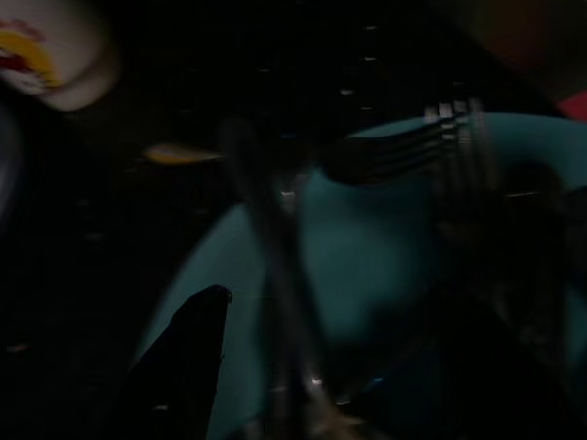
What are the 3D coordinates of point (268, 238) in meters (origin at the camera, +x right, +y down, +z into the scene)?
(-0.008, 0.006, 0.130)

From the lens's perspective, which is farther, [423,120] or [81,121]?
[81,121]

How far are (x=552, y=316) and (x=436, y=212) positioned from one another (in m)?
0.050

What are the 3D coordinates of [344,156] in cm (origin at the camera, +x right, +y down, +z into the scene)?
(2.1, -2.5, 16.1)

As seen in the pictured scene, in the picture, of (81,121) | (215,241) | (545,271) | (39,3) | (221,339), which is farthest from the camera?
(81,121)

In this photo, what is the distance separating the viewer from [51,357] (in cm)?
20.1

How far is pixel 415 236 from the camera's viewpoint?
0.145 metres

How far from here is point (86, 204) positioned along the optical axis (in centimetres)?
24.4

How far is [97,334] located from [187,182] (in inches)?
3.62

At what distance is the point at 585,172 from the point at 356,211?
0.086m

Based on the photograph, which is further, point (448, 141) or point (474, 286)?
point (448, 141)

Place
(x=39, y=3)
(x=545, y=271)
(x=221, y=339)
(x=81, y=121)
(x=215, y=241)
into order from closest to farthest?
(x=221, y=339) → (x=545, y=271) → (x=215, y=241) → (x=39, y=3) → (x=81, y=121)

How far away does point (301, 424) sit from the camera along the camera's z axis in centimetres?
10.8

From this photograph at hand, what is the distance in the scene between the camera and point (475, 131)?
0.517ft

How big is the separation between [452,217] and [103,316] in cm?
17.3

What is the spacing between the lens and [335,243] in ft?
0.491

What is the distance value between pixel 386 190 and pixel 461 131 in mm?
43

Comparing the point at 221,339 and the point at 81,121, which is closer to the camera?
the point at 221,339

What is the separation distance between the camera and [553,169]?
0.145 m

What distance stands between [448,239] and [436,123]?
5.6 centimetres

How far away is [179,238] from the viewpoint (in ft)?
0.690

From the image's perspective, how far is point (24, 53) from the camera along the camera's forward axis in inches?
9.18

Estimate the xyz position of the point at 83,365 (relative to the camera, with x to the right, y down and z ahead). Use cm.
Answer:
(-10.2, 7.0, 19.3)
